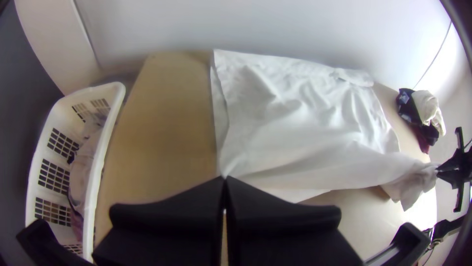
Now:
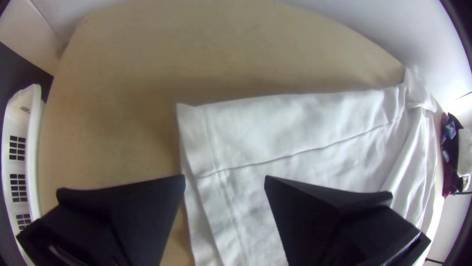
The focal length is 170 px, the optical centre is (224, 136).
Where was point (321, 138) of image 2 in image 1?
[279, 98]
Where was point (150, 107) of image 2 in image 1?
[208, 91]
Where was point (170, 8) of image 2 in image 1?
[208, 57]
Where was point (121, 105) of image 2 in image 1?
[194, 91]
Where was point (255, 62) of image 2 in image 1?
[248, 77]
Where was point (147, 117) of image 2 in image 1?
[207, 94]
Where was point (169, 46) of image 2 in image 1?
[212, 72]
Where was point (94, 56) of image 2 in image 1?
[171, 73]
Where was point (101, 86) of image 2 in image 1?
[180, 85]
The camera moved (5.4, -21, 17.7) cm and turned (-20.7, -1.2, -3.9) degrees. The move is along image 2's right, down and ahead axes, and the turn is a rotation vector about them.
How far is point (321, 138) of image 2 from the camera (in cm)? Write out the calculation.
In image 1: (279, 98)
Lens distortion: too large to triangulate
Depth by eye ≈ 14.6 cm
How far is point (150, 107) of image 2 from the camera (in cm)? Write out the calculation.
In image 1: (208, 91)
Lens distortion: too large to triangulate
Depth by eye ≈ 15.0 cm
